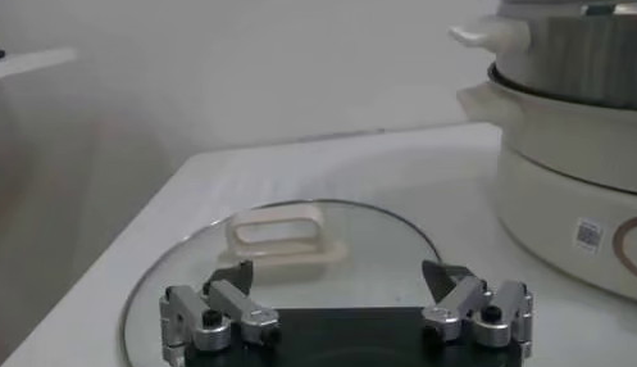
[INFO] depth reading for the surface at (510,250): 0.383 meters
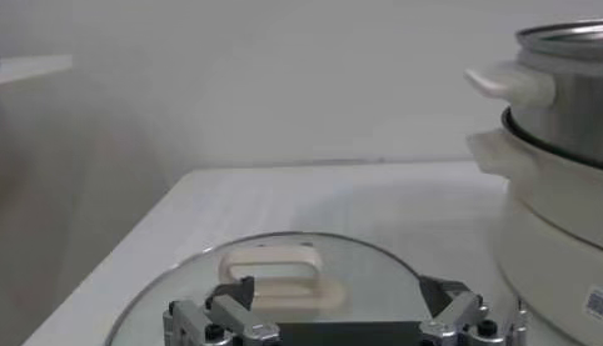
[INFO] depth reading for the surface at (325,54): 0.643 meters
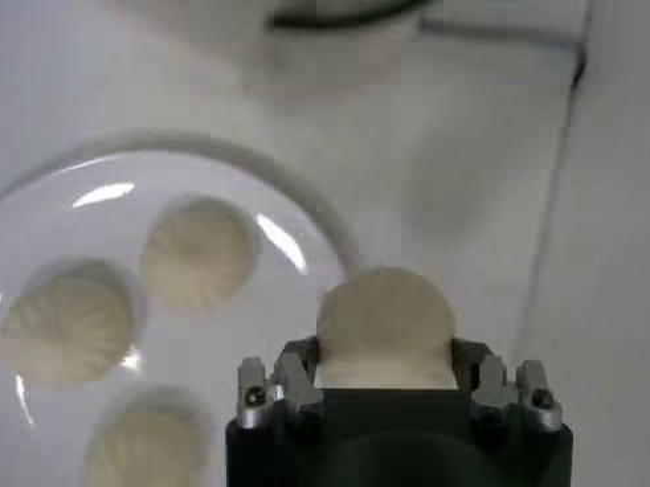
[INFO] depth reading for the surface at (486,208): 0.431 meters
